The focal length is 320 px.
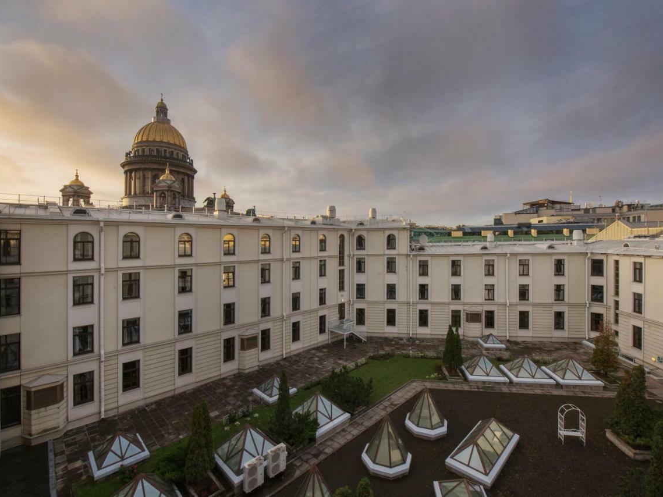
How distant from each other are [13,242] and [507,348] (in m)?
38.0

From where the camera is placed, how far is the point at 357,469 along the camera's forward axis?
1492 cm

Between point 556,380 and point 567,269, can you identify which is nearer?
point 556,380

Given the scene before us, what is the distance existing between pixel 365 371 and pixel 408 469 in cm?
1173

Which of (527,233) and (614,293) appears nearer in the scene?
(614,293)

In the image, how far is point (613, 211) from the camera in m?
68.4

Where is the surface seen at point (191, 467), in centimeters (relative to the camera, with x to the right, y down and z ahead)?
(-574, 907, 1326)

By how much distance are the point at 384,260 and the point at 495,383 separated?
54.2 feet

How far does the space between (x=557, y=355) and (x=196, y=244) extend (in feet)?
108

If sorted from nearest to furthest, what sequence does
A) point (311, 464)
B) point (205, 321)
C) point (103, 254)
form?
point (311, 464)
point (103, 254)
point (205, 321)

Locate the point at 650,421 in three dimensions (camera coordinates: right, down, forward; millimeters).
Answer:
(16295, 8852, 15543)

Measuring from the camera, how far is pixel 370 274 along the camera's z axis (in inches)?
1418

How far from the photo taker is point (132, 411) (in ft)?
67.9

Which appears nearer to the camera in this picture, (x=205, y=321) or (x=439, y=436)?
(x=439, y=436)

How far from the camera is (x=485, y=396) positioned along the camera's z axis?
21.3m

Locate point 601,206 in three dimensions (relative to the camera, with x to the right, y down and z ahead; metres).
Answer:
(62.67, -9.59, 71.19)

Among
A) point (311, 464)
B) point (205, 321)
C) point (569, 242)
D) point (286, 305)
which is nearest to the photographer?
point (311, 464)

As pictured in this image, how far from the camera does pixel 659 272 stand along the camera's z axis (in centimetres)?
2387

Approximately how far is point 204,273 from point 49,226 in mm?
9147

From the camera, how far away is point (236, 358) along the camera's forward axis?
26.1 meters

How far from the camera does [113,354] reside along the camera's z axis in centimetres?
2015

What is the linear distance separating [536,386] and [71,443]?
29.4 metres

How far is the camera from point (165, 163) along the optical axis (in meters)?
49.3
